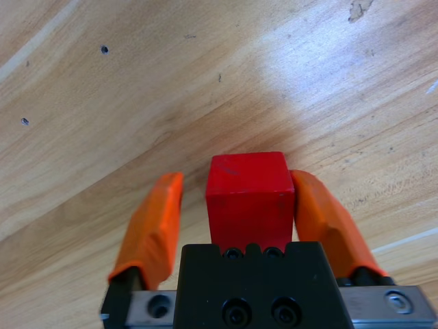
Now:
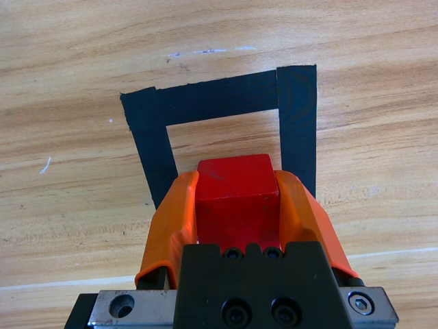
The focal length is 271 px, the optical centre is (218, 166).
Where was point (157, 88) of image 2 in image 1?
out of view
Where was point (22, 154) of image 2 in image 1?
[407, 75]
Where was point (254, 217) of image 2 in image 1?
moved
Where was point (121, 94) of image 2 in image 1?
out of view
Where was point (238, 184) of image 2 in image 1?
moved
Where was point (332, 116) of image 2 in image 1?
out of view
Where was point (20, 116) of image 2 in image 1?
[417, 19]
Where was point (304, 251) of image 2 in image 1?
on the gripper
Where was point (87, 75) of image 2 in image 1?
out of view
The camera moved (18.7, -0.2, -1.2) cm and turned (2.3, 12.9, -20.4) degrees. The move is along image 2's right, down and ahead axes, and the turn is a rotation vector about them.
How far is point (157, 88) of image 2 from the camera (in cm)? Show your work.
Same point in image 1: out of view, so can't triangulate
Depth ≈ 14.1 cm
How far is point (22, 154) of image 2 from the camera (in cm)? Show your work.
Same point in image 1: (407, 75)
Lens distortion: small
Without the rotation = (407, 75) rotated by (-2.3, -12.9, 20.4) degrees = (342, 149)
Parallax in x = 342 − 22 = 320 px
Pixels from centre = 342 − 218 = 124 px
Depth = (focal length × move right − pixels from centre × move ahead) ÷ parallax = (271 × 18.7 − 124 × (-1.2)) ÷ 320 = (5067.7 − (-148.8)) ÷ 320 = 5216.5 ÷ 320 = 16.3 cm
